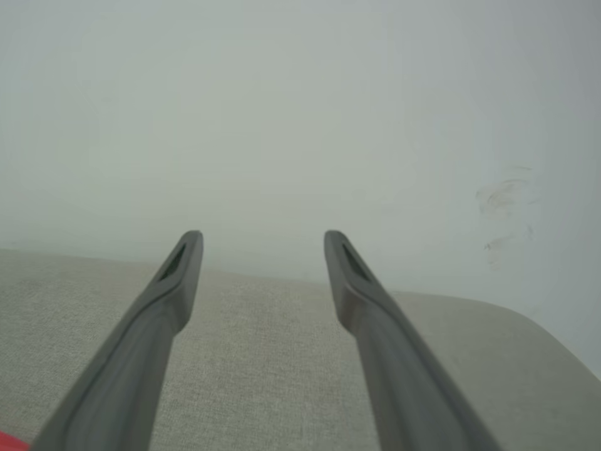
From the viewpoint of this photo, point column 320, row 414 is 26 cm away.
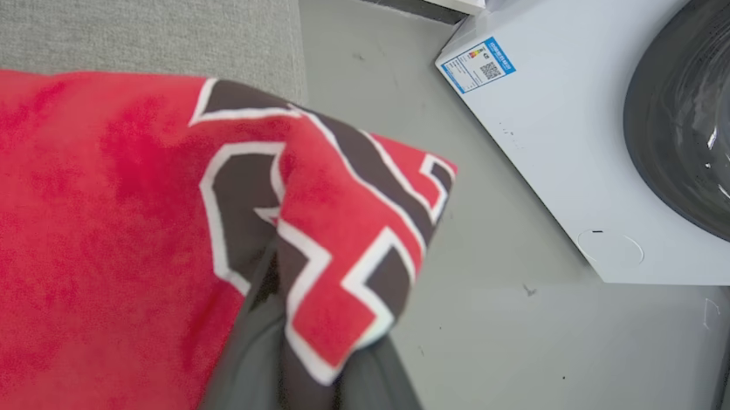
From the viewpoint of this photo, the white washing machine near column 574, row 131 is 84 cm away.
